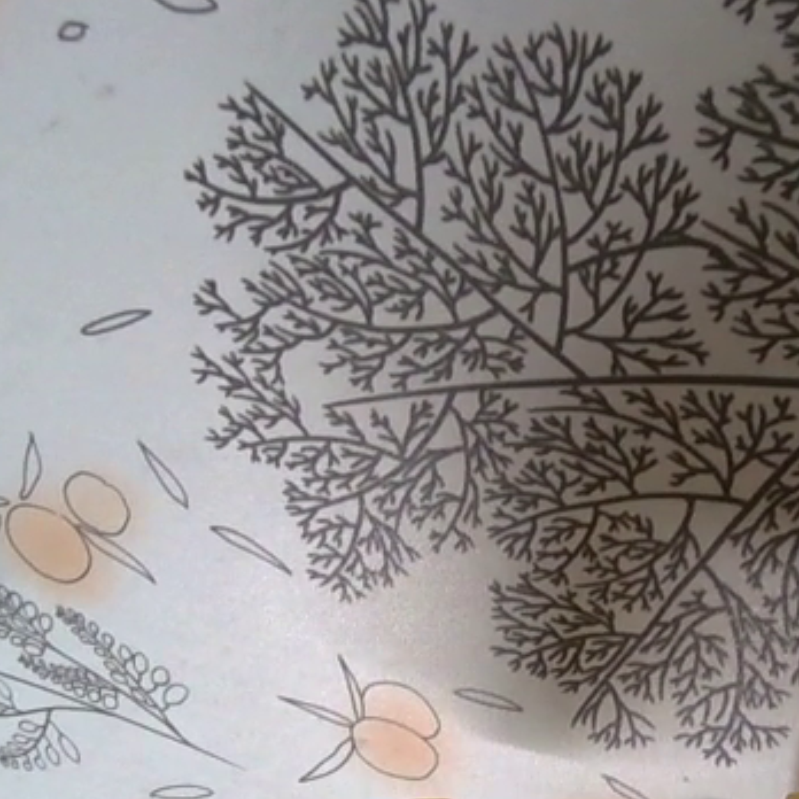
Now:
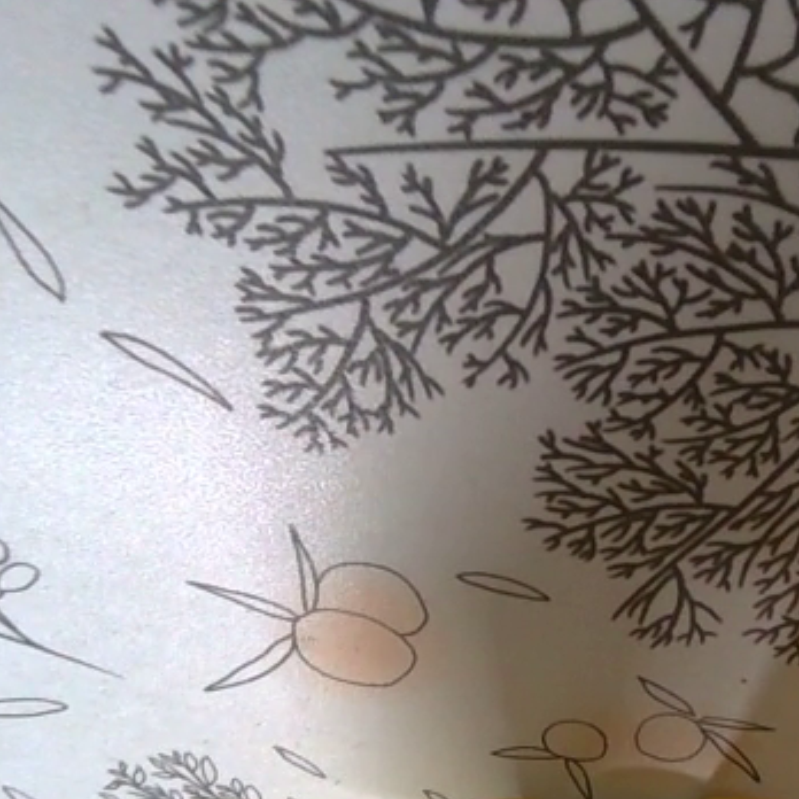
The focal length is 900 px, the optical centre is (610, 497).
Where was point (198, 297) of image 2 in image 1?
[263, 501]
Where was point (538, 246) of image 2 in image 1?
[461, 455]
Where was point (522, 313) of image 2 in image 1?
[460, 500]
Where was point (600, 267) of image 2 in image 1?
[504, 465]
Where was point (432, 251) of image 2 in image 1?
[396, 462]
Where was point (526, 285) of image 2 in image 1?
[459, 481]
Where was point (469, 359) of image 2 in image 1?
[432, 533]
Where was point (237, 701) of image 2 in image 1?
[321, 790]
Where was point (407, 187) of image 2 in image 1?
[374, 423]
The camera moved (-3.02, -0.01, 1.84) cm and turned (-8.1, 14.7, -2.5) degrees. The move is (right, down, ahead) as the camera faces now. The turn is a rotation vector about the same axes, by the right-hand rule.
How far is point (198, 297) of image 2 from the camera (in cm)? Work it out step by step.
In image 1: (263, 501)
Lens distortion: small
Corrected for the turn = (263, 501) rotated by (8.1, -14.7, 2.5) degrees = (-42, 340)
Disparity in x = -42 - 198 = -240 px
Pixels from centre = -42 - 610 = -652 px
Depth = (focal length · move right - pixels from centre · move ahead) / disparity = (900 · (-3.02) - (-652) · 1.84) / (-240) = (-2718 - (-1199.68)) / (-240) = -1518.32 / (-240) = 6.3 cm
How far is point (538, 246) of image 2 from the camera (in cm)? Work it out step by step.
In image 1: (461, 455)
Lens distortion: small
Corrected for the turn = (461, 455) rotated by (8.1, -14.7, 2.5) degrees = (207, 304)
Disparity in x = 207 - 538 = -331 px
Pixels from centre = 207 - 610 = -403 px
Depth = (focal length · move right - pixels from centre · move ahead) / disparity = (900 · (-3.02) - (-403) · 1.84) / (-331) = (-2718 - (-741.52)) / (-331) = -1976.48 / (-331) = 6.0 cm
